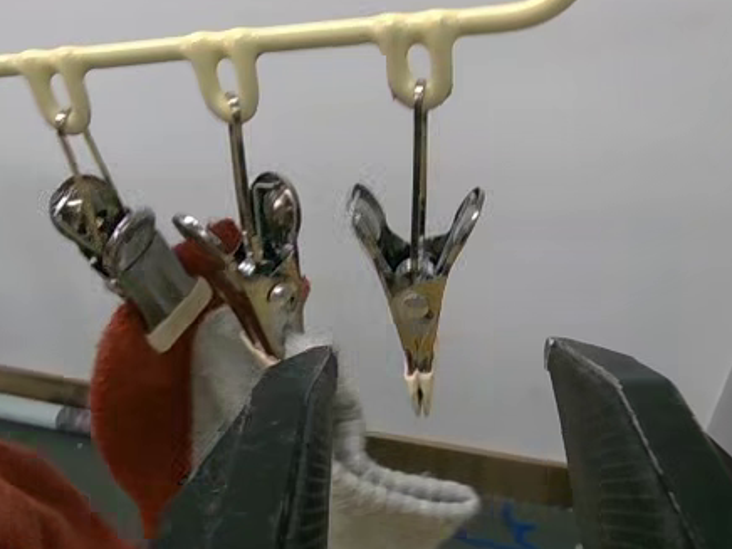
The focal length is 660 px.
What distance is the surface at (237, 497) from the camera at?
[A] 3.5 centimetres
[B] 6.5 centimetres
B
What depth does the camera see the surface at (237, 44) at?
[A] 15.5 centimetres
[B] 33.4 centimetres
A
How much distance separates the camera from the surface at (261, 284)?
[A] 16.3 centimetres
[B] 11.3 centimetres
A
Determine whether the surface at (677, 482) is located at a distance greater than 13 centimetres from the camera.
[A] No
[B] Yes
A
